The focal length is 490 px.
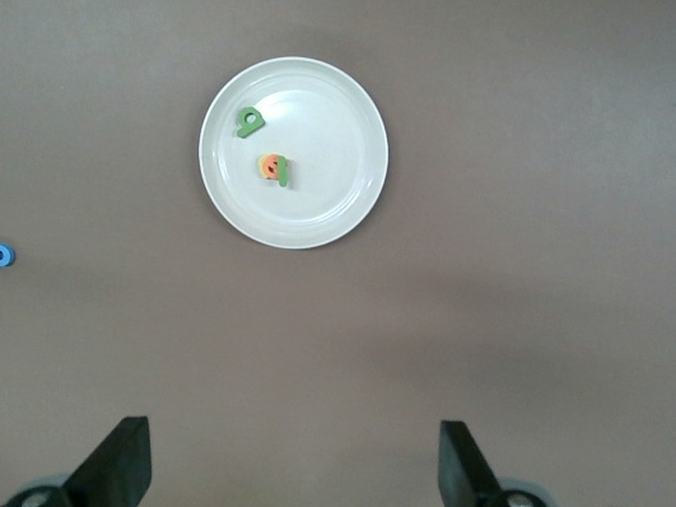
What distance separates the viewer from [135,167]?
1.762ft

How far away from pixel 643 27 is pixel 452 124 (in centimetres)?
22.6

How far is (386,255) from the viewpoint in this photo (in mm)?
568

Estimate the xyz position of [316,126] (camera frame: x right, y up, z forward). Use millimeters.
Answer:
(-23, 137, 531)

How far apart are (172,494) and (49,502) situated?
23.48 inches

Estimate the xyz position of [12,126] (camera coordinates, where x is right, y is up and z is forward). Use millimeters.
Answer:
(-352, 137, 522)

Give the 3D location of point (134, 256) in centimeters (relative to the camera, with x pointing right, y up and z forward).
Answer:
(-23.3, -0.4, 55.8)

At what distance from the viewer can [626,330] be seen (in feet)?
1.958

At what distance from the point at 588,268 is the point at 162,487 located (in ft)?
1.937

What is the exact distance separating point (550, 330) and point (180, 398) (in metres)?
0.455

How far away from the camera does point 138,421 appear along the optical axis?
0.469 ft

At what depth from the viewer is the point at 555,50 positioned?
0.527 metres

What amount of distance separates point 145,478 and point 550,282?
53.3cm

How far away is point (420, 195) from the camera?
21.88 inches

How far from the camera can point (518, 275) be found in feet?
1.897

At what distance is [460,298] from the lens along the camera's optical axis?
0.581m

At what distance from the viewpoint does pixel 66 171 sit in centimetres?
53.5

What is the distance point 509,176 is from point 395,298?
0.622ft

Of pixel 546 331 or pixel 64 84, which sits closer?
pixel 64 84

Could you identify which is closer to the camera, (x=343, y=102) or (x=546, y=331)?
(x=343, y=102)

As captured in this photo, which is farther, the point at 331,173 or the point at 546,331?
the point at 546,331
